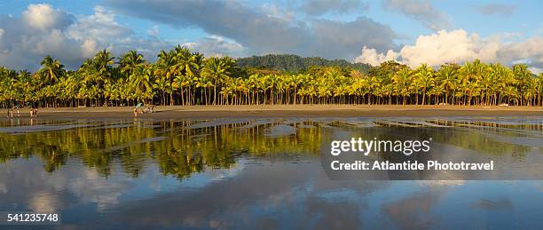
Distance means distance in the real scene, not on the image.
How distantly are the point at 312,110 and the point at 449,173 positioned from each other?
54.7 metres

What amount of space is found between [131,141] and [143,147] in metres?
3.49

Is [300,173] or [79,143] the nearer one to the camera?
[300,173]

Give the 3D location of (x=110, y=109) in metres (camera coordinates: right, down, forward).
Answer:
(-29.99, -0.99, 78.12)

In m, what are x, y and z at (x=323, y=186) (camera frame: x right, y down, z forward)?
(1.45, 2.01, 11.74)

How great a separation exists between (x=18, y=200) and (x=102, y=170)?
12.5 feet

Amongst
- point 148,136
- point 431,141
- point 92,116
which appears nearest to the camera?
point 431,141

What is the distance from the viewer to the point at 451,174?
43.8 ft

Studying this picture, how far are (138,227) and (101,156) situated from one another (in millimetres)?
10614

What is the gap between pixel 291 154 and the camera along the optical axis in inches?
712

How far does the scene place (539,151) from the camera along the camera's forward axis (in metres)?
18.7

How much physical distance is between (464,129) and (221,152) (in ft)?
70.0

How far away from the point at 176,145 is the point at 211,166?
737cm

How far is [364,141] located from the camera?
75.9ft

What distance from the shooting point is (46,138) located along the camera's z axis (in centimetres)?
2705

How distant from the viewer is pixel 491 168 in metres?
14.3

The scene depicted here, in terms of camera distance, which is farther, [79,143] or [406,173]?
[79,143]

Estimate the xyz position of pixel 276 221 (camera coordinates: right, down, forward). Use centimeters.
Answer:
(10, 217, 855)

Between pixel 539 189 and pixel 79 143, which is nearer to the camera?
pixel 539 189

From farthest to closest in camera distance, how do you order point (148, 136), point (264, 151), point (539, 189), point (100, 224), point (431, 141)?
point (148, 136), point (431, 141), point (264, 151), point (539, 189), point (100, 224)

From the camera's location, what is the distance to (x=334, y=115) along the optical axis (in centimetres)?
5684

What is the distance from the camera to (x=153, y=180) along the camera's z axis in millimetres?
12562

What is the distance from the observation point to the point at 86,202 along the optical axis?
33.4 ft
